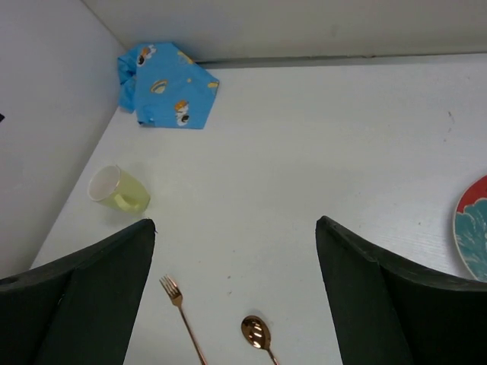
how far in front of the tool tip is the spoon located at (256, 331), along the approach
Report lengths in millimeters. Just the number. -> 42
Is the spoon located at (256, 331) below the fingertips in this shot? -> yes
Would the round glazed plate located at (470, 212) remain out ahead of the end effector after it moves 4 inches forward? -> yes
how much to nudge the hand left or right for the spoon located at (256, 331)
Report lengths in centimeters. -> right by 2.2
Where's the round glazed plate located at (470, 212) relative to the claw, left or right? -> right
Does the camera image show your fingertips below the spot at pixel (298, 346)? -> no
